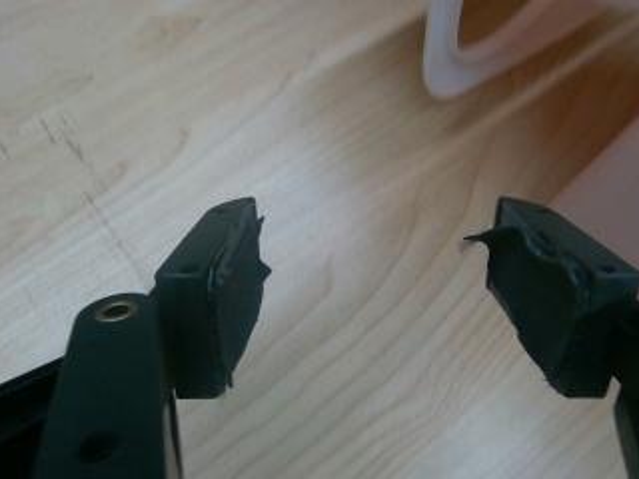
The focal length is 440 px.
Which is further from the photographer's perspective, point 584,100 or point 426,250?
point 584,100

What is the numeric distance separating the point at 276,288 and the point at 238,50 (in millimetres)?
137

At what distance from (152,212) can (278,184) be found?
58mm

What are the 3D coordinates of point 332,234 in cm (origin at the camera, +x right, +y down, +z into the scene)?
(0.6, -0.2, 19.8)

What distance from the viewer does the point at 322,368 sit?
0.572ft

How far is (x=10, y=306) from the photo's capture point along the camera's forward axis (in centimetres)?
18.1

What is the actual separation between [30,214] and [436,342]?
185 mm

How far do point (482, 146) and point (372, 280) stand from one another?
3.73 inches

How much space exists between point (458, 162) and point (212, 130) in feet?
0.406

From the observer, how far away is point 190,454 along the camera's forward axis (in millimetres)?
161

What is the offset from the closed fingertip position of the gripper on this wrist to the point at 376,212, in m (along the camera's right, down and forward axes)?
(0.016, -0.008, 0.096)

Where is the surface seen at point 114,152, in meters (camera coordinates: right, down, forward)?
(-0.097, -0.041, 0.211)

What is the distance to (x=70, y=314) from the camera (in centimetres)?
18.0

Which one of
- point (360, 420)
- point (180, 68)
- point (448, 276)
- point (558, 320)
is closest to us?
point (558, 320)

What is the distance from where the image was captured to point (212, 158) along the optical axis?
21.2cm

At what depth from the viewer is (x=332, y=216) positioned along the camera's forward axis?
0.660 ft

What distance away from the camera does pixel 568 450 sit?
0.537 feet

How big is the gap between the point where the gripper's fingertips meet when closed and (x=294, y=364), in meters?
0.089

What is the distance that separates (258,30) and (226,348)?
0.704 ft

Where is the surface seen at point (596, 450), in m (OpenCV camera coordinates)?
(0.109, 0.083, 0.164)

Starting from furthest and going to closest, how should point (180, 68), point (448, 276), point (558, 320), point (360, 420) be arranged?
point (180, 68) → point (448, 276) → point (360, 420) → point (558, 320)

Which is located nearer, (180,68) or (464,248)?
(464,248)

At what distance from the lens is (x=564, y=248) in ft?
0.262

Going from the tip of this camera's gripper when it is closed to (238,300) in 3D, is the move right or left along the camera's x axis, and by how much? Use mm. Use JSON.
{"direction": "left", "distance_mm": 27}

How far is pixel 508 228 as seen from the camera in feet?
0.317

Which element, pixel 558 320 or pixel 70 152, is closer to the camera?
pixel 558 320

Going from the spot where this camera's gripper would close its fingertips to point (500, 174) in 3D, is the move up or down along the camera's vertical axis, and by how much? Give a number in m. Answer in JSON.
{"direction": "up", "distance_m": 0.028}
